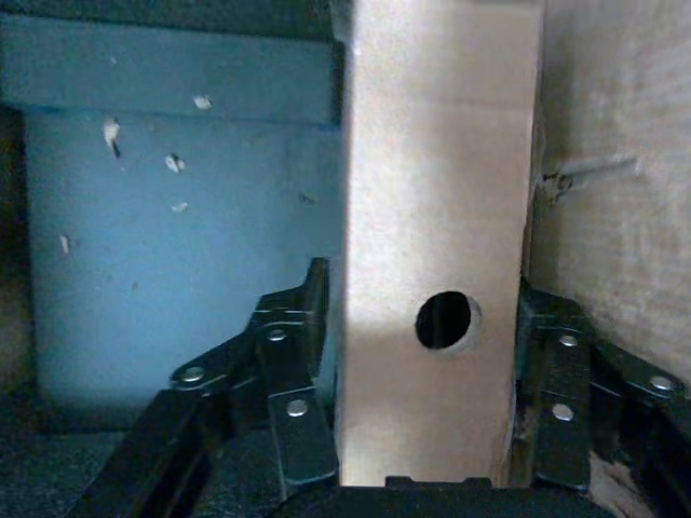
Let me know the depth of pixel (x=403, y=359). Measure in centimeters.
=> 12.1 cm
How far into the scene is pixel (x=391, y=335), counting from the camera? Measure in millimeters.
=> 120 mm
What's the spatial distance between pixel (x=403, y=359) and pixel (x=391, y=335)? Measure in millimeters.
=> 7 mm
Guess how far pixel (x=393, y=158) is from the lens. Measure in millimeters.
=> 117 mm
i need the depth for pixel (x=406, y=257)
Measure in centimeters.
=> 11.9 cm
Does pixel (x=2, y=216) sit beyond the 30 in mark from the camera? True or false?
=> False
